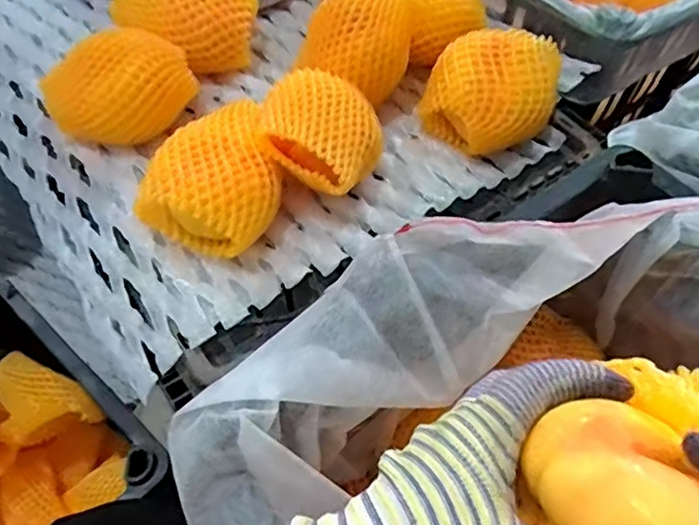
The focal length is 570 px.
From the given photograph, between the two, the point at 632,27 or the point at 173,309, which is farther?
the point at 632,27

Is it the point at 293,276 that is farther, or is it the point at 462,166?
the point at 462,166

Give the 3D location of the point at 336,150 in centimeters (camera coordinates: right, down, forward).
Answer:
(-0.9, -7.3, 37.5)

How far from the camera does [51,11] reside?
1.799 ft

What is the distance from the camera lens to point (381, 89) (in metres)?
0.450

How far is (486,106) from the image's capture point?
424 millimetres

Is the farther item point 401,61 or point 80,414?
point 80,414

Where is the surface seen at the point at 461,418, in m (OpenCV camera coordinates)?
(0.045, 0.062, 0.229)

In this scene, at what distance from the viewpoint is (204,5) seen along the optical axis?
46.8cm

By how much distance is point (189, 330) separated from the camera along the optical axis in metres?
0.363

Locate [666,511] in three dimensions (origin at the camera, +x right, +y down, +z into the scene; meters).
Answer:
(0.101, 0.079, 0.183)

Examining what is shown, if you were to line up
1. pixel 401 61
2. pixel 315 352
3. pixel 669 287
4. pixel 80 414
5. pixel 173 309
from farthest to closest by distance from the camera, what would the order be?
1. pixel 80 414
2. pixel 401 61
3. pixel 669 287
4. pixel 173 309
5. pixel 315 352

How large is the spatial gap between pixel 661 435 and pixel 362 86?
1.043 ft

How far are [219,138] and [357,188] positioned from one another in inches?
4.25

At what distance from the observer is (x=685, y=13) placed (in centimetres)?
48.7

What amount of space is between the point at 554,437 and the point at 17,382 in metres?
0.569

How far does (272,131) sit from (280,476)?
20.7cm

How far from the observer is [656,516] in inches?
7.23

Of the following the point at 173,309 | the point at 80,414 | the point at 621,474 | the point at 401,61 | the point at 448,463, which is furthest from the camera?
the point at 80,414

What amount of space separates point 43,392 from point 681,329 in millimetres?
585

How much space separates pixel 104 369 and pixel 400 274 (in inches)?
23.87

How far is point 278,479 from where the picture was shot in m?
0.280

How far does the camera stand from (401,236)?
344mm
